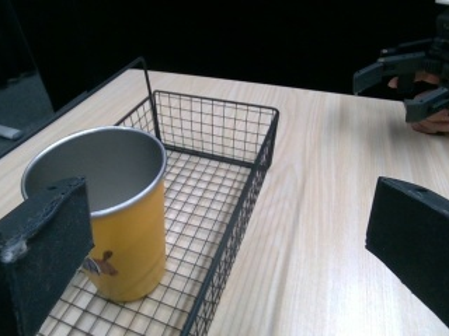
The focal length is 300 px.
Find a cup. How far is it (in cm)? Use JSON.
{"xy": [115, 210], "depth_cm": 15.3}
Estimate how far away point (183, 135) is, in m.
0.419
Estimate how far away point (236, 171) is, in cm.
35.1
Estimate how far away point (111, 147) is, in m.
0.222
